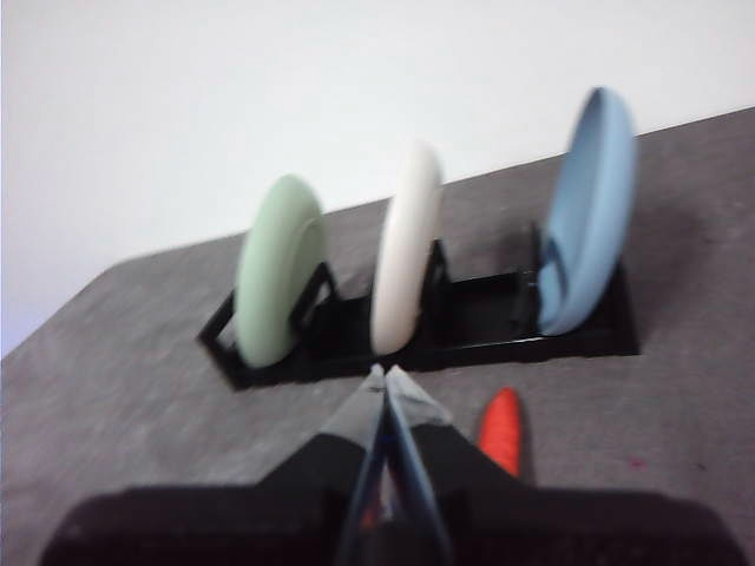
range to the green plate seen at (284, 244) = 46.0 centimetres.
